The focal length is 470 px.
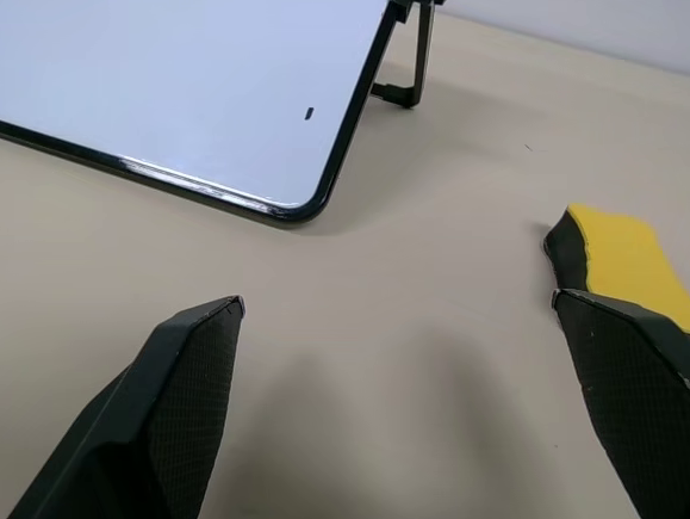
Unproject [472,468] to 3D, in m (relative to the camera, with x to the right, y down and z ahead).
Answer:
(0.033, 0.054, 0.119)

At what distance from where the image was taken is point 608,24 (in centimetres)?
39.1

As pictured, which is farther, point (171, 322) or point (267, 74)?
point (267, 74)

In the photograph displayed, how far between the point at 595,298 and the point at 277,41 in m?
0.151

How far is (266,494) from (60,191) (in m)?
0.134

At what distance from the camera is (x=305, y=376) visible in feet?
0.436

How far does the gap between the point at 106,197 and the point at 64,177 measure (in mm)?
20

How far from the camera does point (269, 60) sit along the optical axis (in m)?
0.182

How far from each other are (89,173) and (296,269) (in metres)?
0.092

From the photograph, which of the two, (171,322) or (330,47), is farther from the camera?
(330,47)

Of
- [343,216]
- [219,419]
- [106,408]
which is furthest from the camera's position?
[343,216]

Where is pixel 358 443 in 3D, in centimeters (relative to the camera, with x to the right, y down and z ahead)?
(0.3, 4.8, 12.0)

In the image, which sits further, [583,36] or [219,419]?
[583,36]

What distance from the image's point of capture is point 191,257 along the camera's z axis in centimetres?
16.0

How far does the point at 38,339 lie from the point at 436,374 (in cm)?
11.3

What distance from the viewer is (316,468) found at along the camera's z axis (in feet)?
0.371

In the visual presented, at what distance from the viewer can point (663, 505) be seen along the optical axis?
67 mm

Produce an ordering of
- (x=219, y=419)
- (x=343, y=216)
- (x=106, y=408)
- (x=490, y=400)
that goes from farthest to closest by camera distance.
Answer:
(x=343, y=216)
(x=490, y=400)
(x=219, y=419)
(x=106, y=408)

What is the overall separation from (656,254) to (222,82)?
0.571 feet

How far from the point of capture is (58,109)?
0.588 ft

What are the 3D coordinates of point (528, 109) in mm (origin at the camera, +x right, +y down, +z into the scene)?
(114, -93, 292)

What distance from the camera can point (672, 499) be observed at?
6.5cm

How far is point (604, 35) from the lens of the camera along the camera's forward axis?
1.302ft
